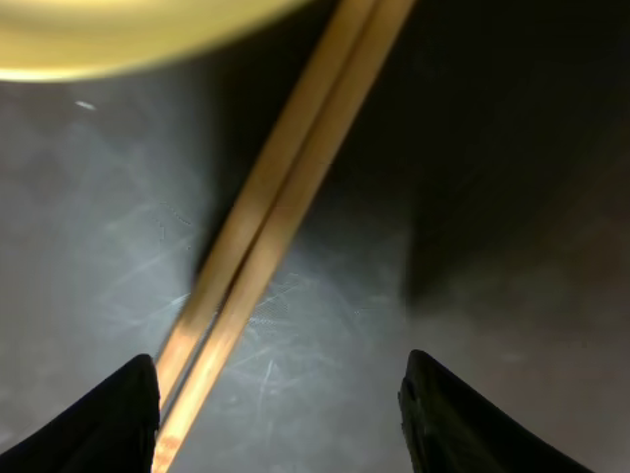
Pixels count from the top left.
* **point (216, 430) compared to the wooden chopsticks at (277, 206), nearer:** The wooden chopsticks at (277, 206).
* **depth at the yellow plate at (77, 24):** 8.7 cm.
* **lens-to-point (114, 409) distance:** 6.8 cm.
* **point (609, 148) depth:** 10.2 cm.
* **point (304, 180) depth from viewpoint:** 10.2 cm.
* **dist the wooden chopsticks at (277, 206) to the yellow plate at (77, 24):** 5.8 cm.
* **point (191, 399) camera depth:** 12.5 cm.
